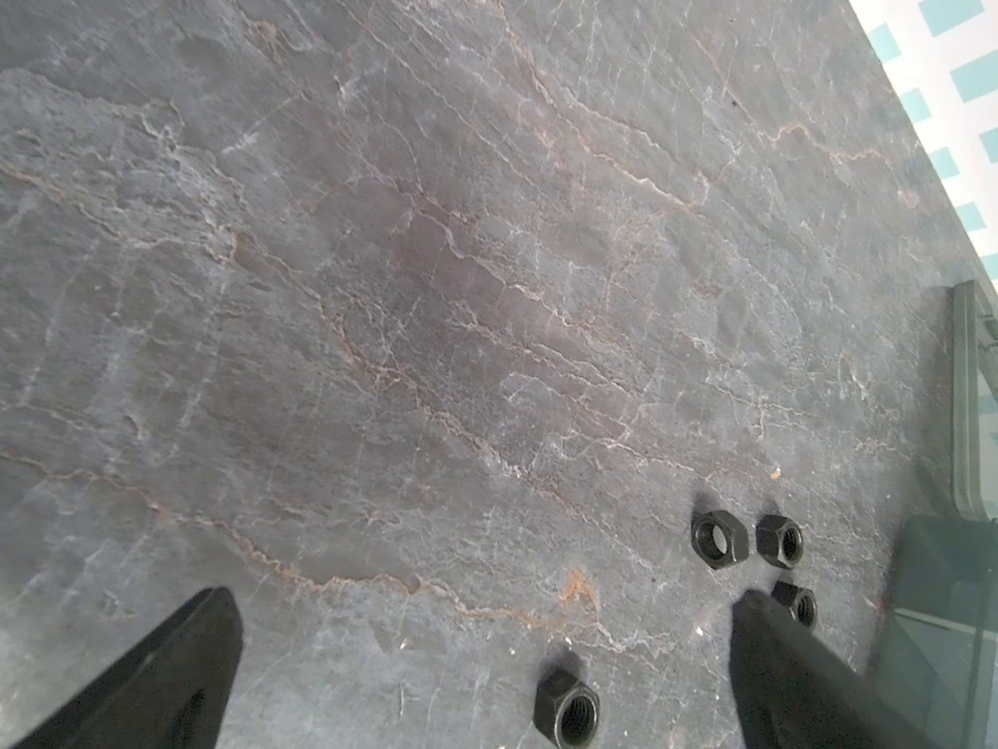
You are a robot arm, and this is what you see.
[request] Tell me if the gripper is on the right or left side of the outer silver nut at pixel <777, 532> as shown in the photo.
[reply] left
[request] Is the straight-line separation between the black nut at pixel <569, 708> and the gripper's fingertips at most 200 millimetres?
[reply] yes
[request] Relative to the black nut at pixel <569, 708>, is the outer silver nut at pixel <777, 532> up or down in the image?
[reply] up
